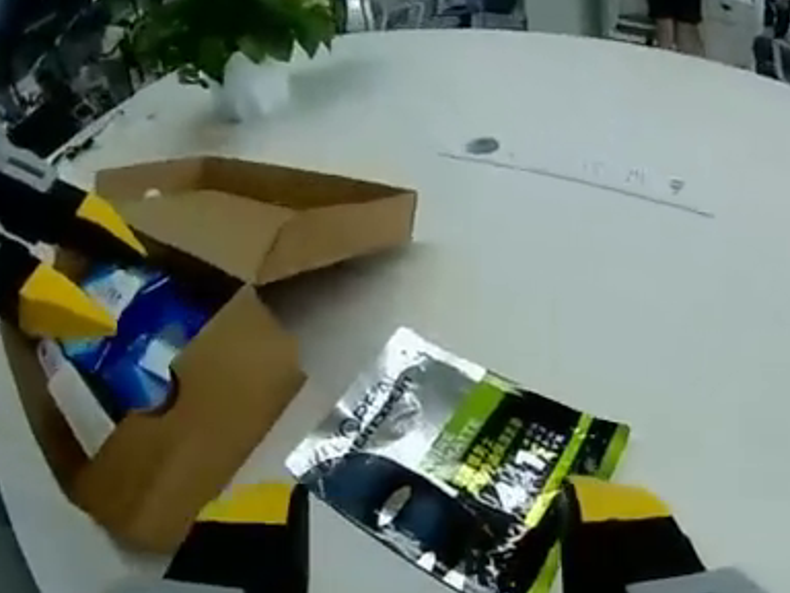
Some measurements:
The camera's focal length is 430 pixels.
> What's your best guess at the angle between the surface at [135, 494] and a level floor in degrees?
90°
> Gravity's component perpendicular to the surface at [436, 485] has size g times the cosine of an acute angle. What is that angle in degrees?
1°
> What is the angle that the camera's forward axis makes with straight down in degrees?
45°
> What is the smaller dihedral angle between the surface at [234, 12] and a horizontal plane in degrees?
85°
